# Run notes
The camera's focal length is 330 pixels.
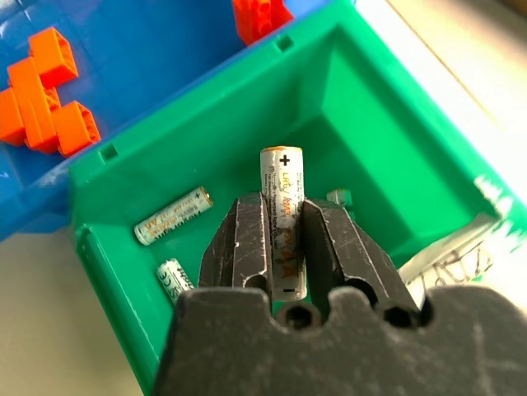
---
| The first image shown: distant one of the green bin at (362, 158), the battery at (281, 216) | The green bin. |
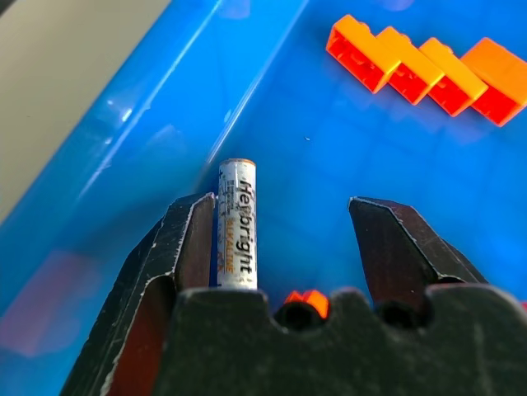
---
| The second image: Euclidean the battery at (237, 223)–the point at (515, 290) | 0.116 m. |
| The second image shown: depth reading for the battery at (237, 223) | 0.122 m. |
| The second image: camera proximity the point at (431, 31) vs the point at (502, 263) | The point at (502, 263). |
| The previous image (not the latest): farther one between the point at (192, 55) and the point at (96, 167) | The point at (192, 55). |
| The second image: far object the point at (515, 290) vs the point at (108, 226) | The point at (515, 290). |
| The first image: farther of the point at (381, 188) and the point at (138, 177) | The point at (381, 188). |
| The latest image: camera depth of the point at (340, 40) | 0.142 m. |
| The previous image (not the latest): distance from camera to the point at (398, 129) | 0.145 m. |
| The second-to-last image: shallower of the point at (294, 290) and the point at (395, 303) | The point at (395, 303). |
